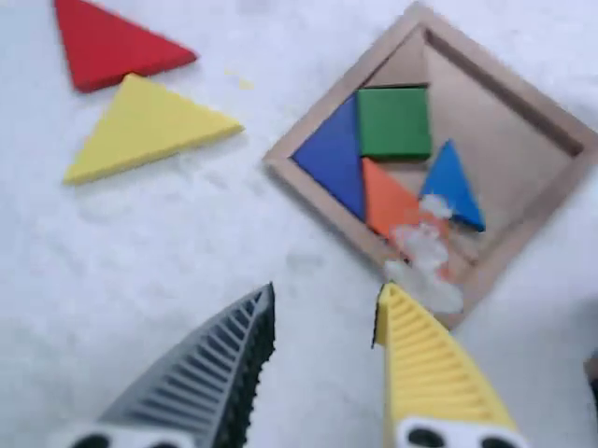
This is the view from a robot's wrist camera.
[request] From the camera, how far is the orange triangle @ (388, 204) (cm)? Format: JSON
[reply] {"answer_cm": 18.5}
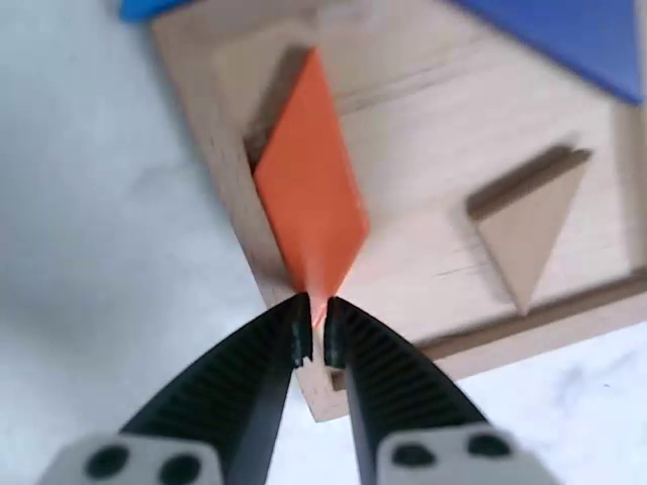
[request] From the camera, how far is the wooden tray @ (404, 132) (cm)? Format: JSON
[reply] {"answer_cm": 12.8}
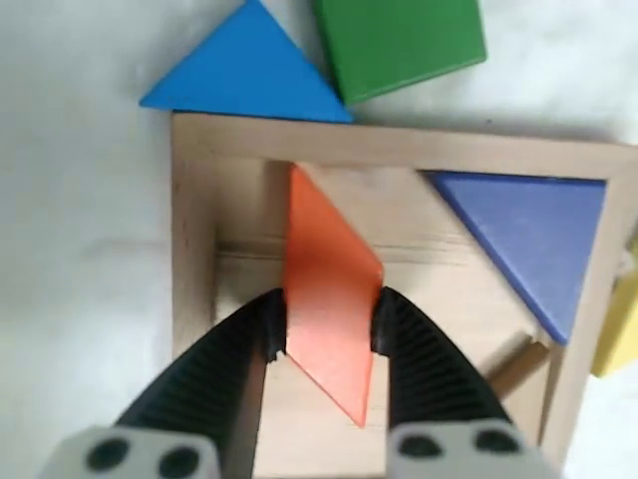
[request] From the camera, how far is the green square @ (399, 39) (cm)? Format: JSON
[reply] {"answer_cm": 10.7}
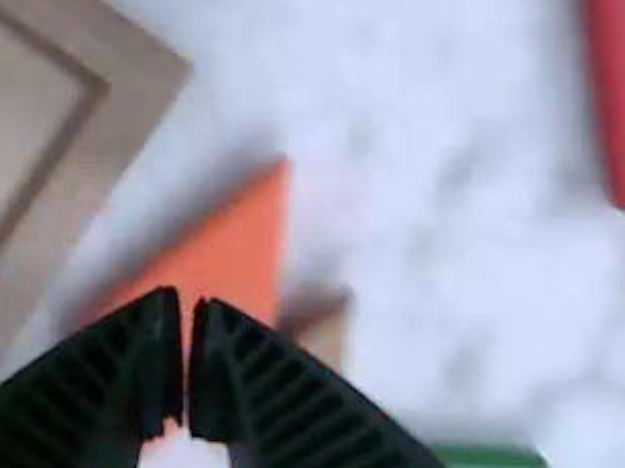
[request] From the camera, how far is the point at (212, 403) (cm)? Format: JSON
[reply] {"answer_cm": 12.3}
